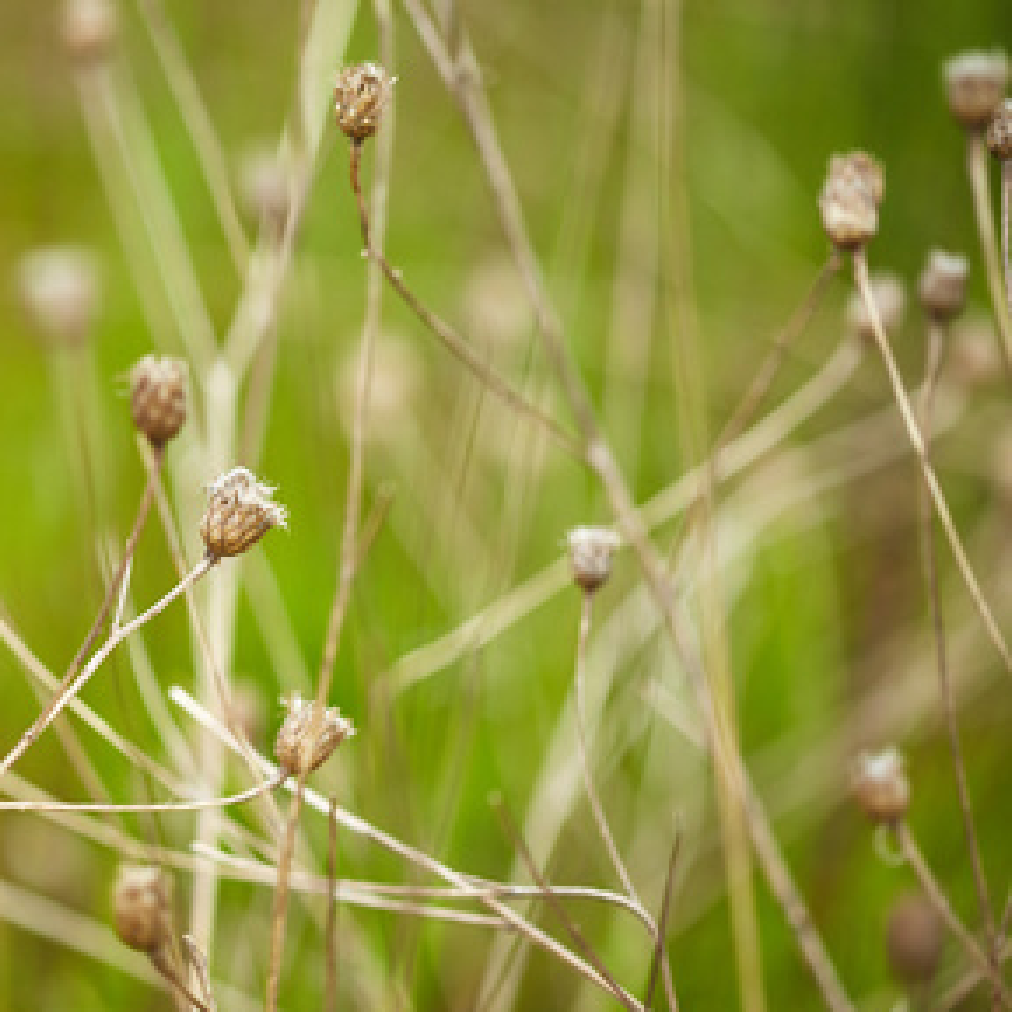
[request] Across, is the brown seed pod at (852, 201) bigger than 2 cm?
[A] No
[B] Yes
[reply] [A] No
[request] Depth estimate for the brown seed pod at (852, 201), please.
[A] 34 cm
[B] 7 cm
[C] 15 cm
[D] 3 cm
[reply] [A] 34 cm
